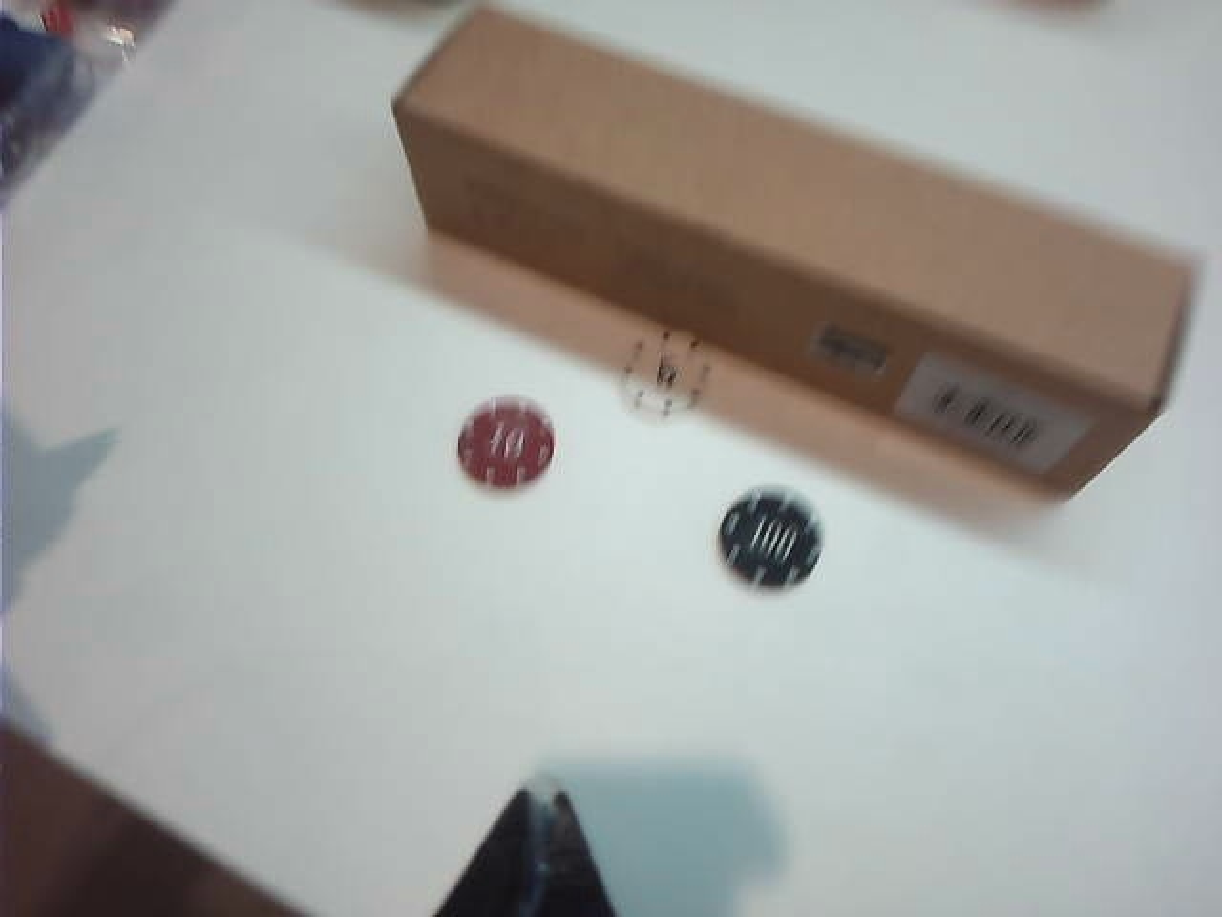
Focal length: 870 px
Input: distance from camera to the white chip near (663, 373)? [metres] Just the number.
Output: 0.358
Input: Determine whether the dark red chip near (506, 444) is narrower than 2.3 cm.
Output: nope
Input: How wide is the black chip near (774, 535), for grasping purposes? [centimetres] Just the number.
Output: 3.9
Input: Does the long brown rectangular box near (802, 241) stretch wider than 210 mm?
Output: nope
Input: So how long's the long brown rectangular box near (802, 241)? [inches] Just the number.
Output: 11.3
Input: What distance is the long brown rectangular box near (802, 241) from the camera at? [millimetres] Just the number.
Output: 300
